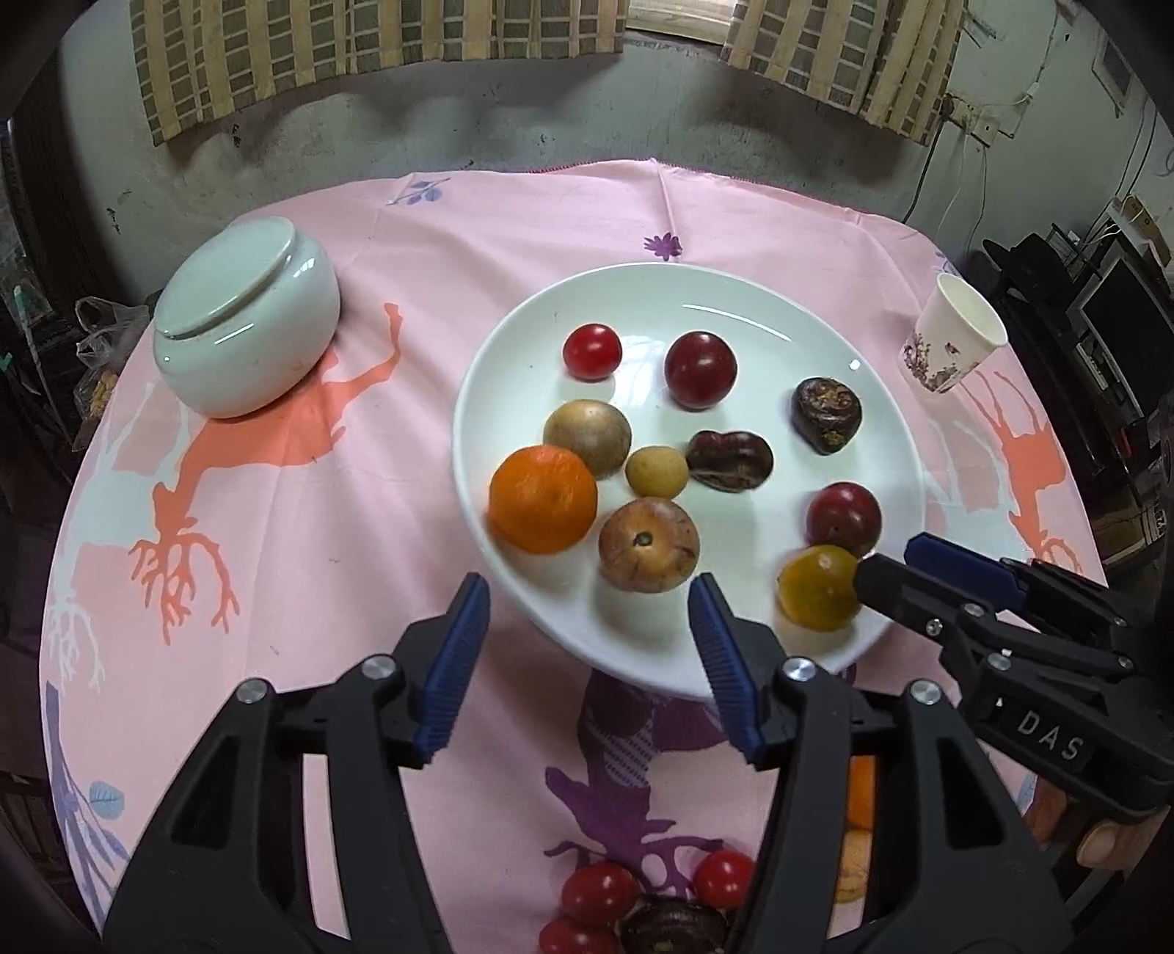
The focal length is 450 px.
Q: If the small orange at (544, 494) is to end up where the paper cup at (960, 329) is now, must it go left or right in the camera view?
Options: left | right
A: right
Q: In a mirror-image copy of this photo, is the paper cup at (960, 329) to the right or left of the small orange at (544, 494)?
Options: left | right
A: left
